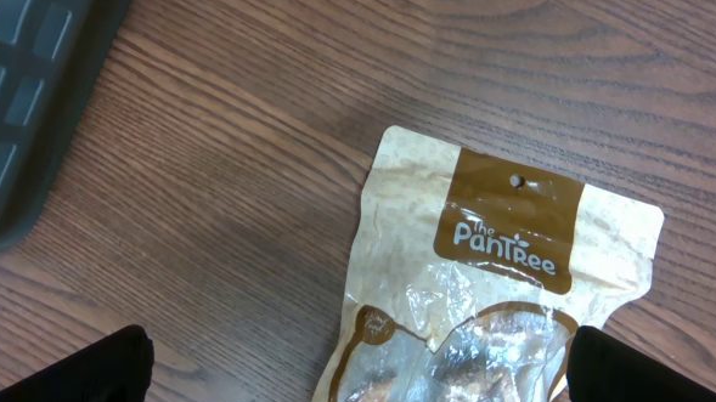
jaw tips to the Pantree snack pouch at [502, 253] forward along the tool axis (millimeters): 98
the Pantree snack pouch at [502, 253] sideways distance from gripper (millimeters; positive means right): 76
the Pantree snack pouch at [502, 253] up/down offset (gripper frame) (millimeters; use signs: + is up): -35
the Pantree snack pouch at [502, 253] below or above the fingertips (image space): above
